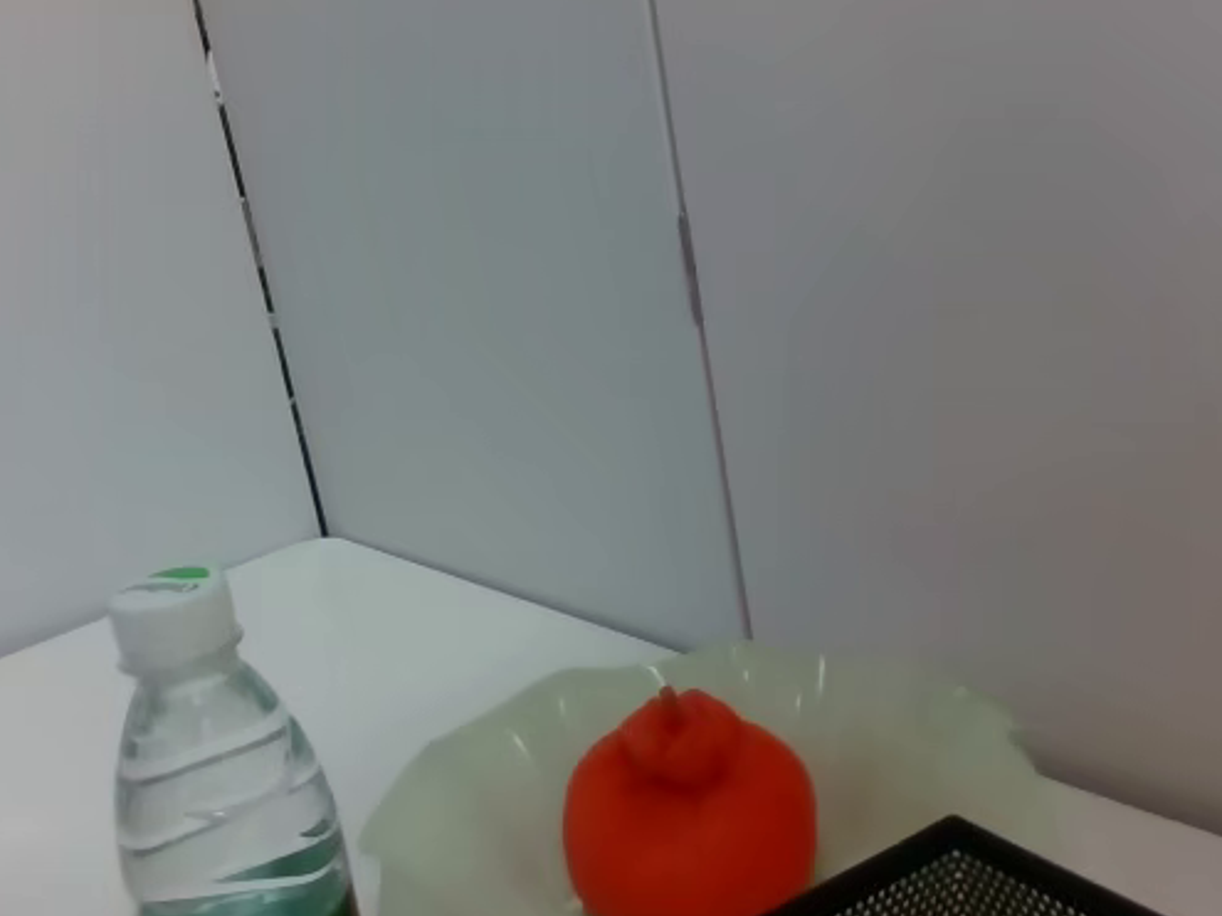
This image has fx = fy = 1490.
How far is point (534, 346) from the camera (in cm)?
75.4
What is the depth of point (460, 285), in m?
0.792
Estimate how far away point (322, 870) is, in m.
0.409
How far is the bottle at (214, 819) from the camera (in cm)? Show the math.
Actual size: about 5.9 cm
Edges: (117, 841), (332, 794)
Size in the image = sqrt((332 - 117)^2 + (841 - 794)^2) = 220 px
Distance from the camera = focal length * actual size / size in the image = 1490 * 5.9 / 220 = 40.0 cm
